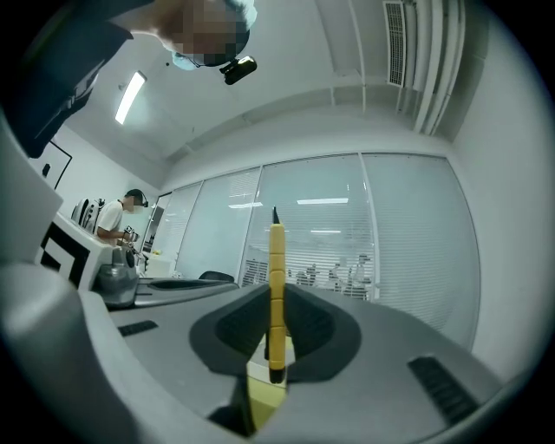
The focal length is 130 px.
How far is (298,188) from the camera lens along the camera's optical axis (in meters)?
1.180

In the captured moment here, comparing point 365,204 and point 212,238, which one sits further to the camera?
point 212,238

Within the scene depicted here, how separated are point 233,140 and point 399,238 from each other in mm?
2580

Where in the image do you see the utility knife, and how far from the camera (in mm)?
[276, 278], 101 mm

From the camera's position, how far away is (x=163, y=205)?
2352 millimetres

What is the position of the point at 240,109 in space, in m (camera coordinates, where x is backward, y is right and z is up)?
(-1.652, -0.581, 1.730)

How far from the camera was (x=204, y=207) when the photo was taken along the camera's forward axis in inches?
62.96

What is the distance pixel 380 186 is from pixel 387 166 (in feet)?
0.819

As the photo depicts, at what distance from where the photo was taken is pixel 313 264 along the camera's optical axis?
900 mm

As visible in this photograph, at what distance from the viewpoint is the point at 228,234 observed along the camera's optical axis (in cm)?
126.7

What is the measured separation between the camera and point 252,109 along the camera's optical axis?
1740mm

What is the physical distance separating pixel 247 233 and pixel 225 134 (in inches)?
86.58

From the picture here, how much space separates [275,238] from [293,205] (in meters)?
1.050

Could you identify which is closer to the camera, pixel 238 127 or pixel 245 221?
pixel 245 221

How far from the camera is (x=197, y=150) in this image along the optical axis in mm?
2531

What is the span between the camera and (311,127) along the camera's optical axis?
1.459 m

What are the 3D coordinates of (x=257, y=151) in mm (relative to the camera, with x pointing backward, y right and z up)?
(-1630, -277, 924)

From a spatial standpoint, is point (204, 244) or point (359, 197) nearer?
point (359, 197)
